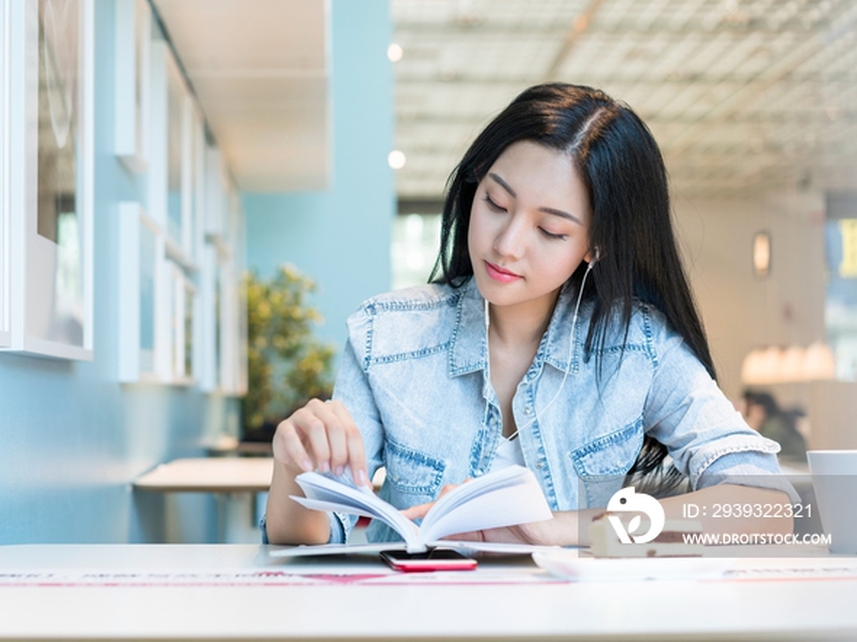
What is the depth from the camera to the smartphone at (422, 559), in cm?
125.8
